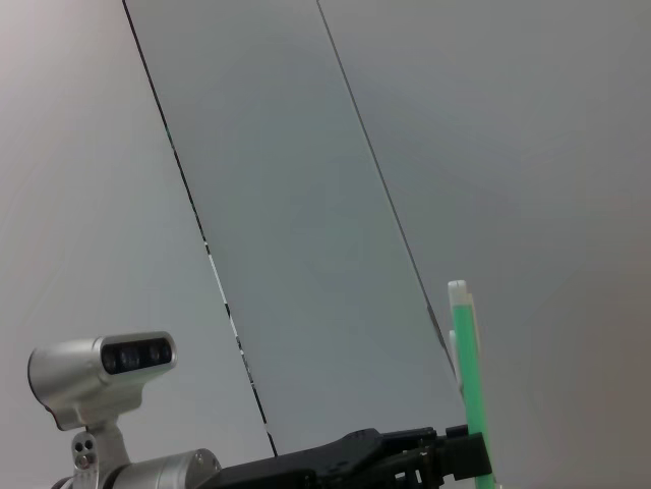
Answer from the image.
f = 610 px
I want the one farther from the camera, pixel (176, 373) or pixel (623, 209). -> Pixel (176, 373).
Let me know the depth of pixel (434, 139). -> Around 63.0 centimeters.
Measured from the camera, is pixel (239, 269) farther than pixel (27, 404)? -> Yes.
